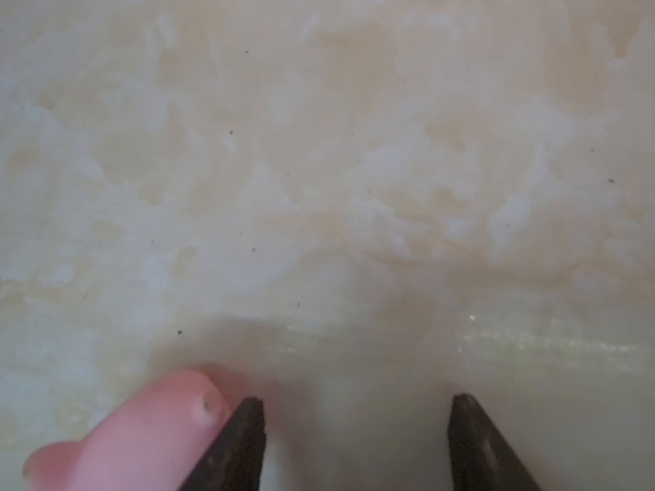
Determine the distance from the loose pig located at [133, 456] to the spot at [19, 134]. [cm] -> 11 centimetres
In this picture, how far from the camera is the spot at [91, 137] (cm)? -> 14 centimetres
Determine the distance from the spot at [628, 20] to the spot at [29, 228]. [cm] -> 19 centimetres
I want to know how far the spot at [227, 438] is from the spot at [507, 407]. [cm] -> 6 centimetres
Let me know how far beyond the spot at [227, 438] the spot at [19, 134] sits along the viewing direction. [cm] -> 6 centimetres
Quick check: how far is the spot at [91, 137] from the spot at [614, 299] (cm)? -> 16 centimetres
What is the distance between the camera and the loose pig located at [133, 456] (cm)? -> 10 centimetres
Does the gap between the lens and the spot at [614, 299] exceed 5 centimetres? Answer yes or no. -> Yes
